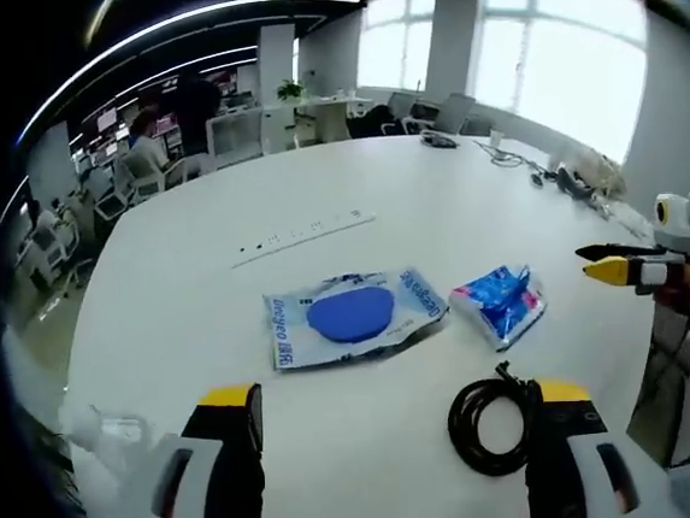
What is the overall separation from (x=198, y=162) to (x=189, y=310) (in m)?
2.070

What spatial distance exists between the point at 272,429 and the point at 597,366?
17.13 inches

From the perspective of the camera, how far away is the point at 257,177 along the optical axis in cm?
70.8

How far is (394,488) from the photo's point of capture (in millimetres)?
157

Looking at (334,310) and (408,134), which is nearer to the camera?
(334,310)

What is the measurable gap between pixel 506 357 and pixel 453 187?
19.50 inches

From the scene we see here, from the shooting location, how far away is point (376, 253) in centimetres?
41.1

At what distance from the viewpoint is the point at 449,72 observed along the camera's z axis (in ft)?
6.911

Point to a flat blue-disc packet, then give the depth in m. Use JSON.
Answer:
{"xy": [353, 317], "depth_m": 0.301}

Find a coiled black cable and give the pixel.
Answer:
[490,423]

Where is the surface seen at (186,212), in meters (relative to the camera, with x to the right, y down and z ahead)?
(-0.433, -0.130, 0.584)

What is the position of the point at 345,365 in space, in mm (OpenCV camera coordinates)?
(-3, 117, 265)

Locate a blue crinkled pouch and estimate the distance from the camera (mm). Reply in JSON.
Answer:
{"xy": [500, 302], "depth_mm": 278}

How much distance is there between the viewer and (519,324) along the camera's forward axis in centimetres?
27.3

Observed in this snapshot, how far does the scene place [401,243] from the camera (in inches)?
16.86

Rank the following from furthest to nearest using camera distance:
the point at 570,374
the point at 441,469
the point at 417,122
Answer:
the point at 417,122
the point at 570,374
the point at 441,469

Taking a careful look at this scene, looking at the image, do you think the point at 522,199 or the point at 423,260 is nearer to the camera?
the point at 423,260

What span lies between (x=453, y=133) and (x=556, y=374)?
1886mm

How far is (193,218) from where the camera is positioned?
0.553m

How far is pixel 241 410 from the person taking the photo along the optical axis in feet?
0.267
